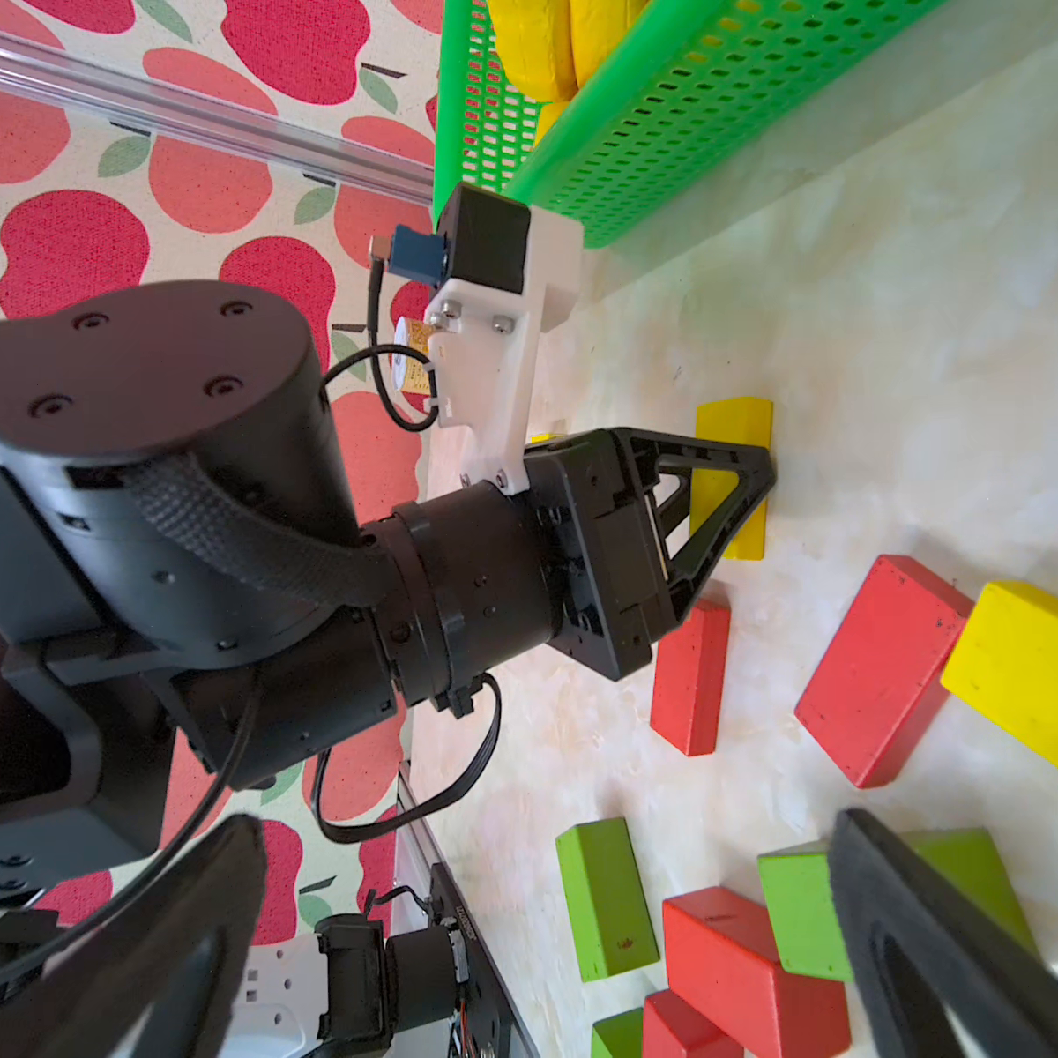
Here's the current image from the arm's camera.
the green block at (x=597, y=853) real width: 4 cm.
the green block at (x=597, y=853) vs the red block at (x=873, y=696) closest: The red block.
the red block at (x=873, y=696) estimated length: 6 cm.
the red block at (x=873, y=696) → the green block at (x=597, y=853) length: 18 cm.
